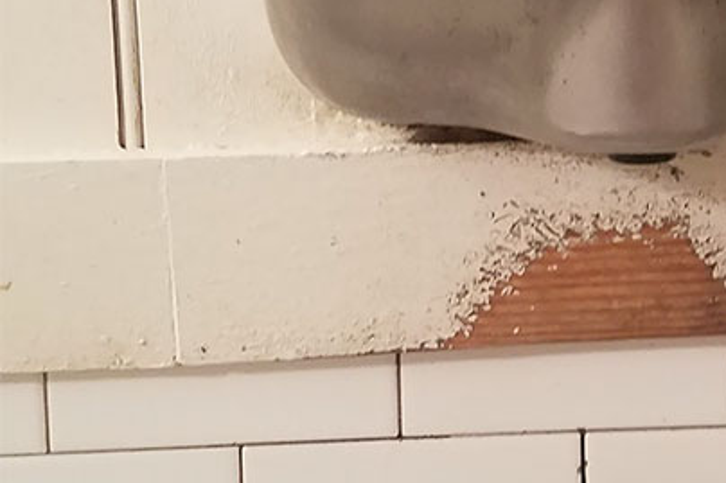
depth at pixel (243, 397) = 32.0 inches
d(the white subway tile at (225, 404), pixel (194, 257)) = 2.8 inches
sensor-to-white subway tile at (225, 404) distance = 32.0 inches
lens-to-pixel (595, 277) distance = 31.6 inches
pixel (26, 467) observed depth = 32.0 inches
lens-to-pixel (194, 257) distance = 31.1 inches
